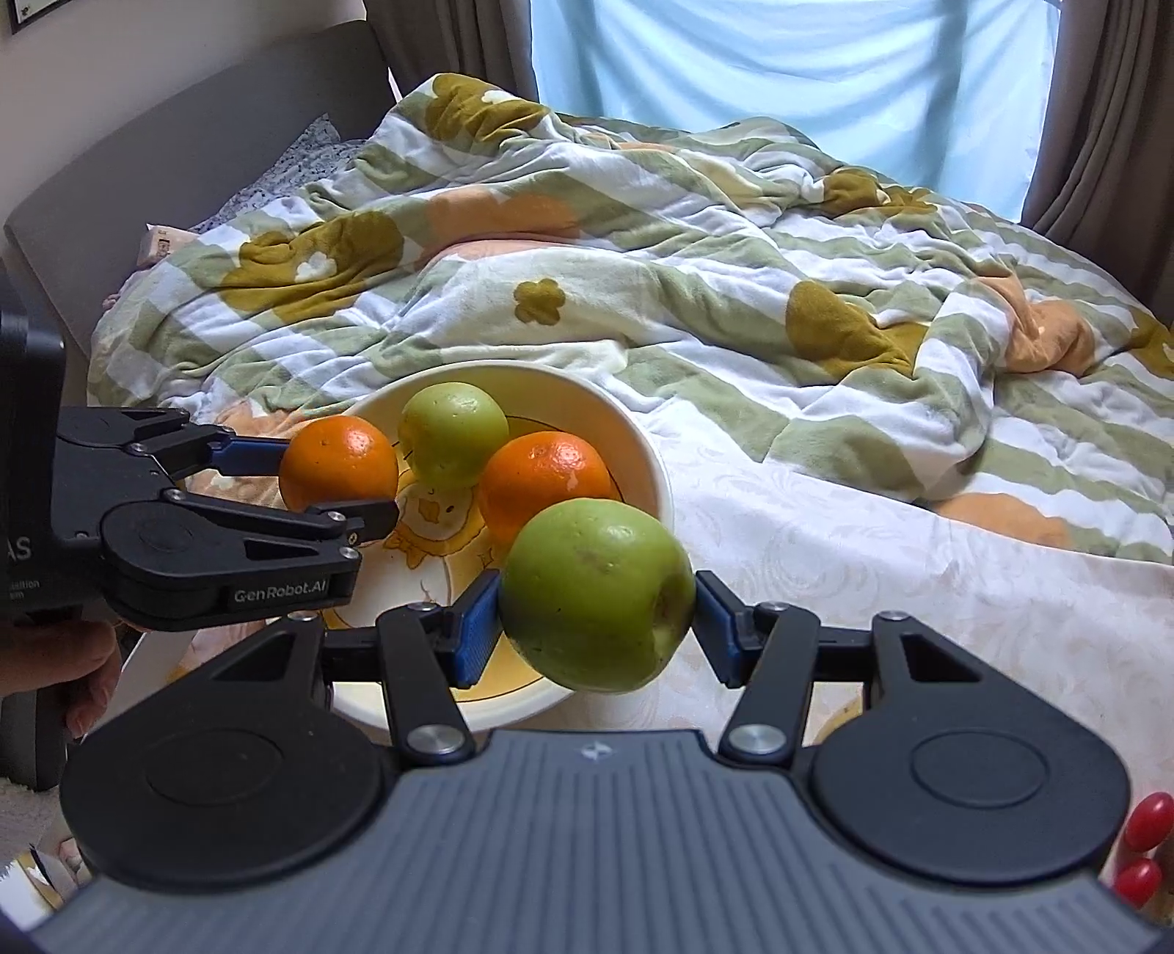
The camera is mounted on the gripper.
the green apple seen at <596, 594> is the destination; in depth from the camera, the small orange fruit seen at <340, 459> goes closer
In the frame, the small orange fruit seen at <340, 459> relative to the green apple is on the left.
toward the green apple, the camera-relative depth direction for the bowl seen at <438, 548>: closer
